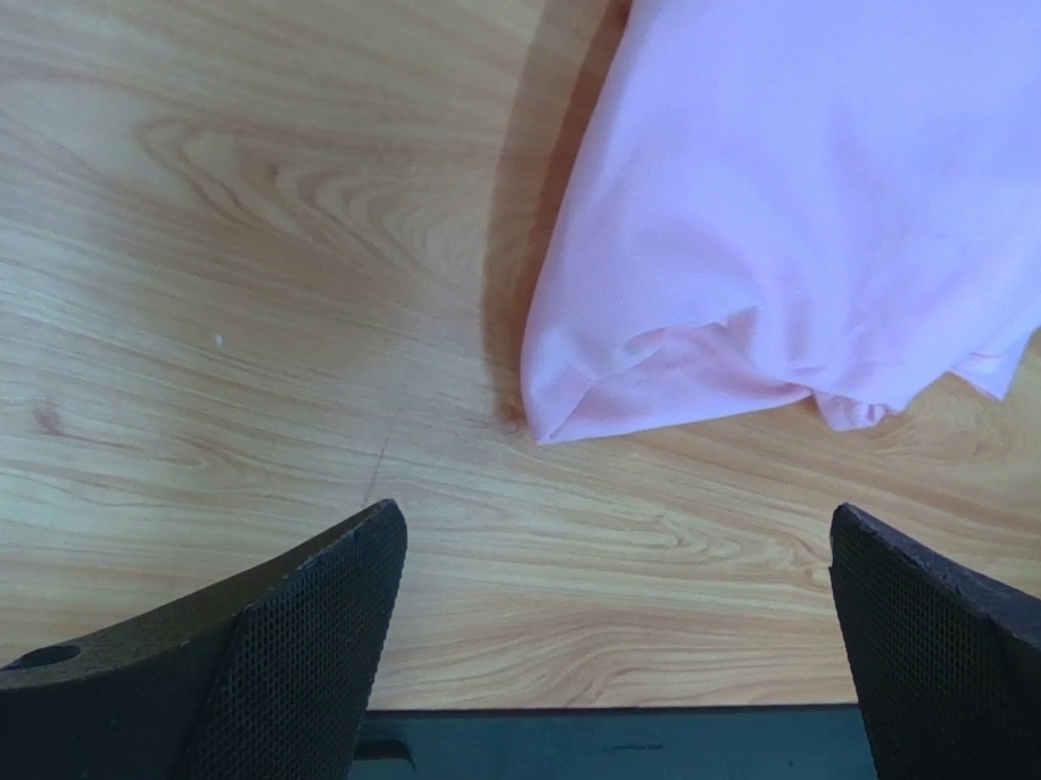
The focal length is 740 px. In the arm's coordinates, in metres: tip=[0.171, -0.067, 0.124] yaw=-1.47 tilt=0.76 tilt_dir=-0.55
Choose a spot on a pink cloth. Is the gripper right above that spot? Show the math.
Pink cloth: at (874, 168)
Spot straight below the gripper: (444, 384)
Gap right in the picture ≈ 0.137 m
Gap up in the picture ≈ 0.071 m
Picture right, in the arm's axes = (cos(yaw), sin(yaw)) = (cos(-1.47), sin(-1.47)) = (0.101, -0.995)
Picture up, in the arm's axes = (-sin(yaw), cos(yaw)) = (0.995, 0.101)
Move = gap right · picture right + gap up · picture up = 0.137 · (0.101, -0.995) + 0.071 · (0.995, 0.101) = (0.084, -0.129) m
New position = tip + move = (0.171, -0.067) + (0.084, -0.129) = (0.255, -0.196) m
Distance to move = √(0.084² + (-0.129)²) = 0.154 m
Lined up (within 0.02 m)? 0.154 ≥ 0.02, so no
